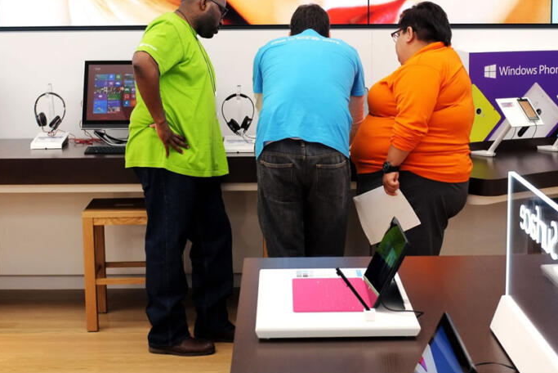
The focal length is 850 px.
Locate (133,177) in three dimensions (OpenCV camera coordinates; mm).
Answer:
(-668, -45, 3945)

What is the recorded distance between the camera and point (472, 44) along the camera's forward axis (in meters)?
4.47

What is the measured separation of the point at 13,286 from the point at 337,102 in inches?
88.9

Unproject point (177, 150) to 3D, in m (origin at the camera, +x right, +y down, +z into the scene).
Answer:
(-0.41, -0.15, 3.48)

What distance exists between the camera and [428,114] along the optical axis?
3.10 m

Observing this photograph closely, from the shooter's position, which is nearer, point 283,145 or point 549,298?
point 549,298

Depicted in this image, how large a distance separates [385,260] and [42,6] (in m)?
3.04

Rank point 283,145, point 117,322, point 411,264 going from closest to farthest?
point 411,264 → point 283,145 → point 117,322

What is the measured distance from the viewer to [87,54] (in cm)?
443

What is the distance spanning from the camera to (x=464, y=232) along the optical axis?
4.12 m

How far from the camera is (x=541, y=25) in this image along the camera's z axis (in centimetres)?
448

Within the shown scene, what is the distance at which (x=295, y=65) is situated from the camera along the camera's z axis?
3.35 metres

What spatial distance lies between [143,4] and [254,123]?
85 cm

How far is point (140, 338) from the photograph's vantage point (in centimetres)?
398

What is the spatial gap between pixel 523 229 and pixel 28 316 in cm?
310

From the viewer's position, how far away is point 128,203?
4.19 meters

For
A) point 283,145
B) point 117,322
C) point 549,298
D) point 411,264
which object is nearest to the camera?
point 549,298

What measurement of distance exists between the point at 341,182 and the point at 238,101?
1224 mm

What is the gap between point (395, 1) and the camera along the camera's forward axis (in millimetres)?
4456

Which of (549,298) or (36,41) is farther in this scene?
(36,41)

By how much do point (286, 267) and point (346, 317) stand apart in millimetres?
483

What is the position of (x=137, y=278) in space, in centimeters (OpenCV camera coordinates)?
(-65, 42, 399)

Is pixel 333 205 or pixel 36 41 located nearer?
pixel 333 205
